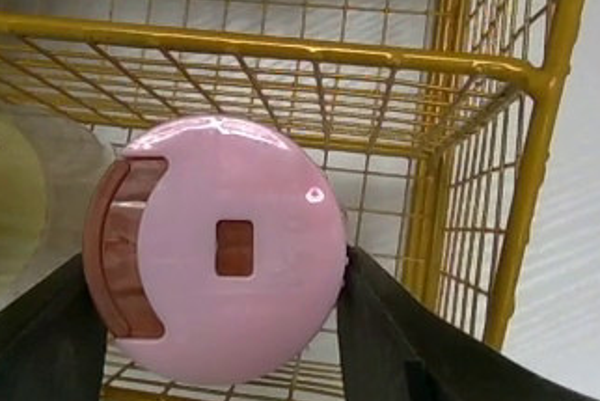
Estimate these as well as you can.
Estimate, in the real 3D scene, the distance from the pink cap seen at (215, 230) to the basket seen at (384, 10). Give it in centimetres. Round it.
Estimated: 17cm.

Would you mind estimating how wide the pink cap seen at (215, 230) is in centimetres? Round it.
4cm wide.

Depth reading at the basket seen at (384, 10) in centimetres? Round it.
Depth: 27cm.

